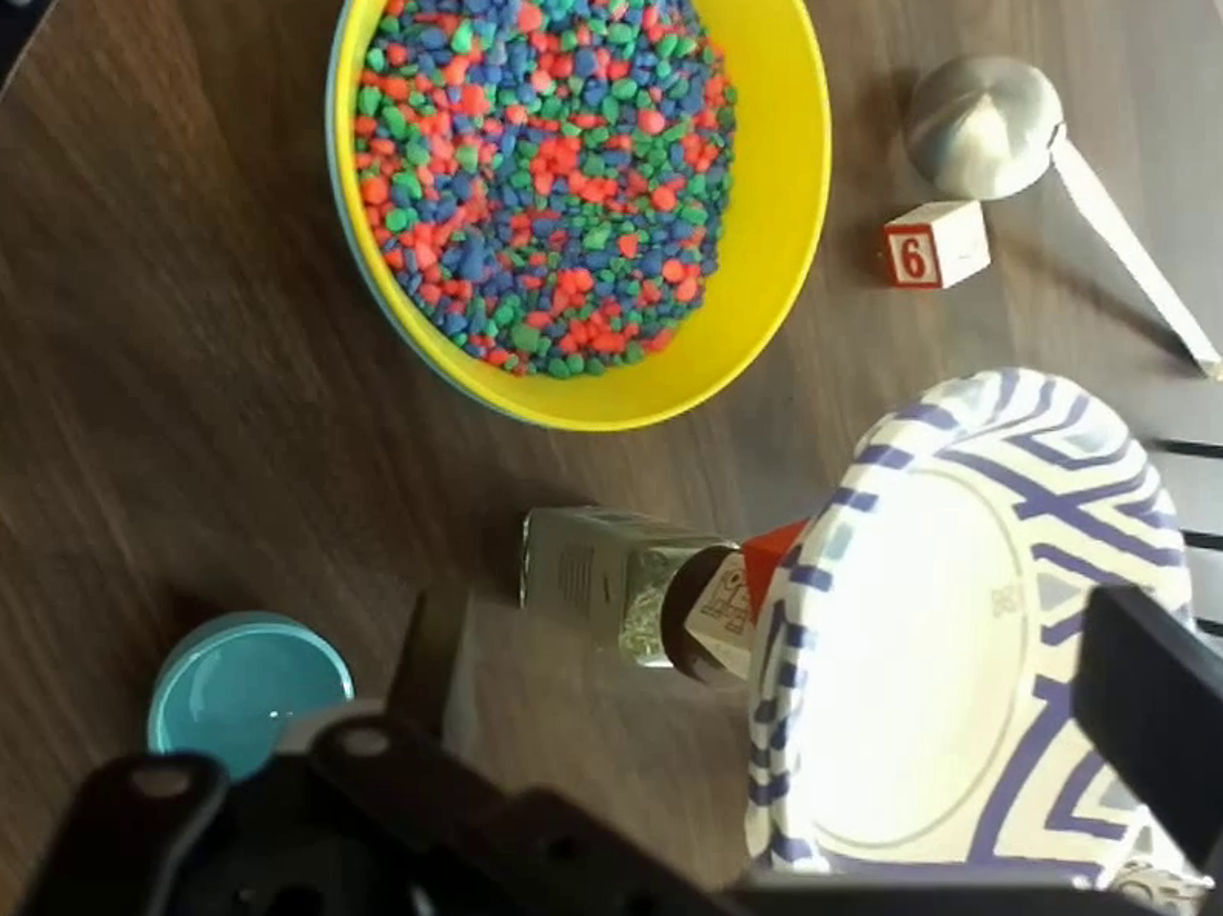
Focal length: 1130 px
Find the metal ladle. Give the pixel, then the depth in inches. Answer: <985, 128>, 17.8 inches
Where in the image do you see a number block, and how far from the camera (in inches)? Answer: <938, 245>, 18.4 inches
